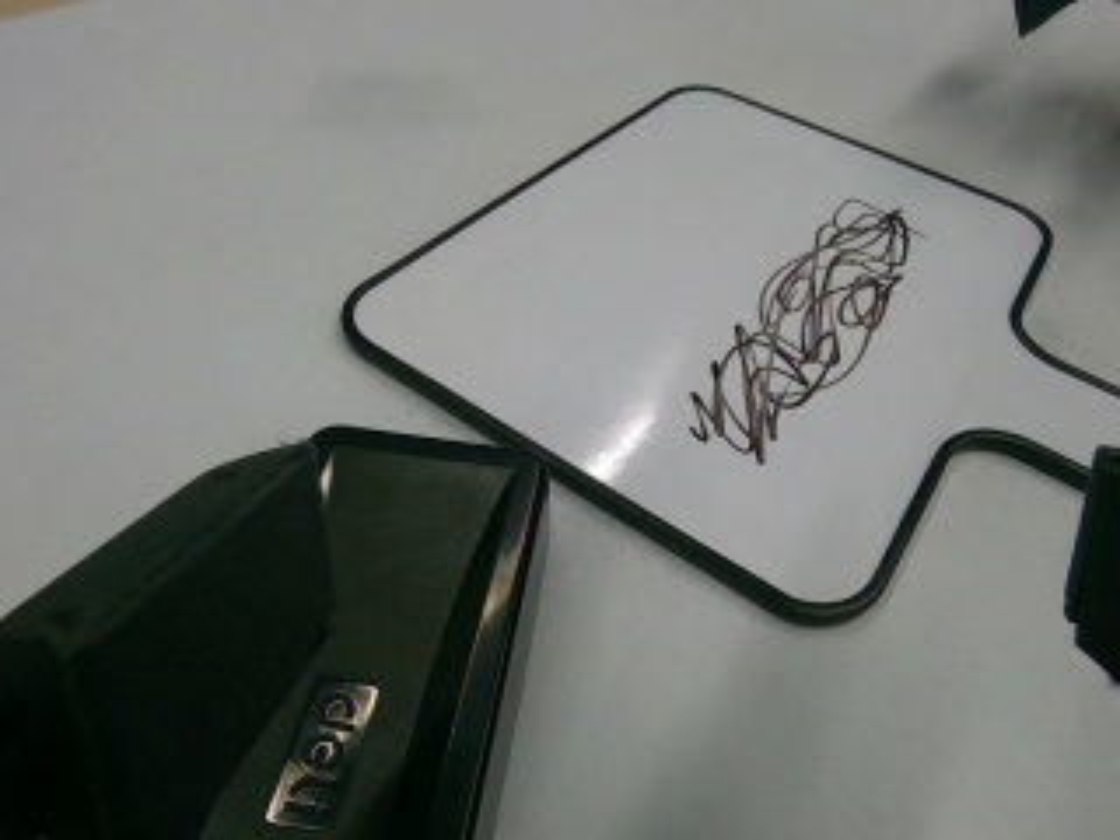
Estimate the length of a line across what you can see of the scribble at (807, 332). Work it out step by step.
Actual size ≈ 3.6 cm
Endpoints: (759, 297), (853, 365)
Apparent size = √((853 − 759)² + (365 − 297)²) = 116 px
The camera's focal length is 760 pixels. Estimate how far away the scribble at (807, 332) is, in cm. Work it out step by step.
Depth = focal length × actual size / apparent size = 760 × 3.6 / 116 = 23.6 cm
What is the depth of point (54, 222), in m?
0.233
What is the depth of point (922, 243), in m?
0.265
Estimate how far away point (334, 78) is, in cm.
31.1
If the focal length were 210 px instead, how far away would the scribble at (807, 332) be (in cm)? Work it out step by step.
Depth = focal length × actual size / apparent size = 210 × 3.6 / 116 = 6.5 cm
